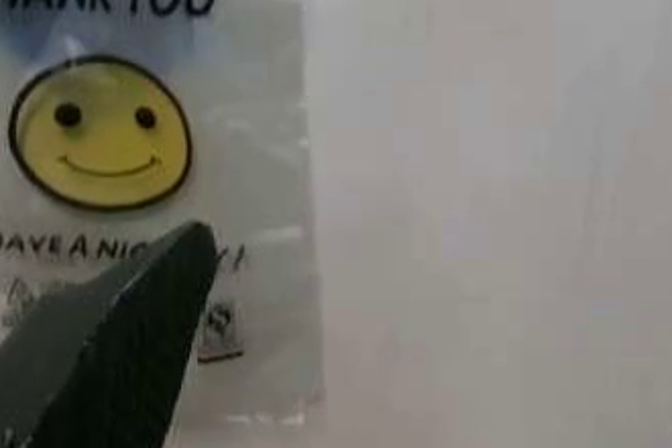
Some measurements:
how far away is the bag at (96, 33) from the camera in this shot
It's 18.1 in away.
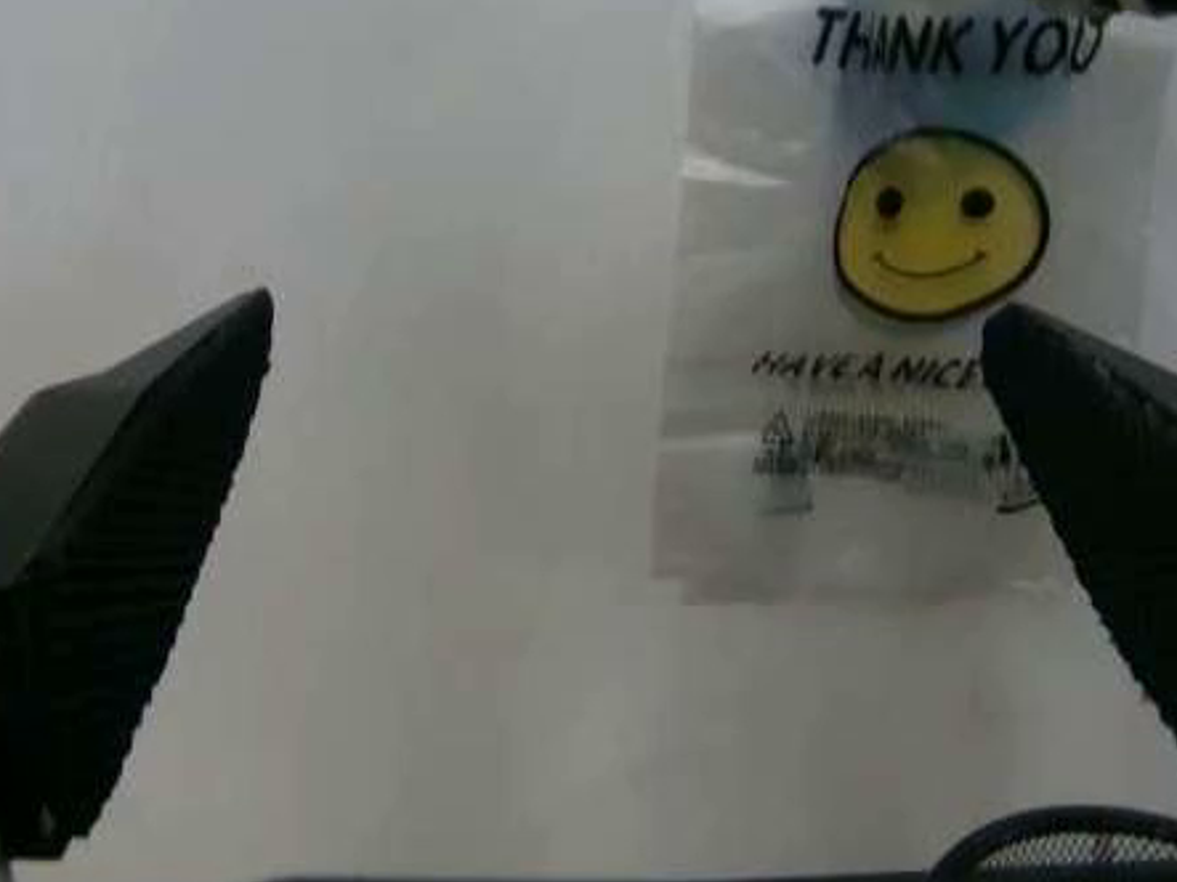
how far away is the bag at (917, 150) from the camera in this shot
It's 19.0 in away.
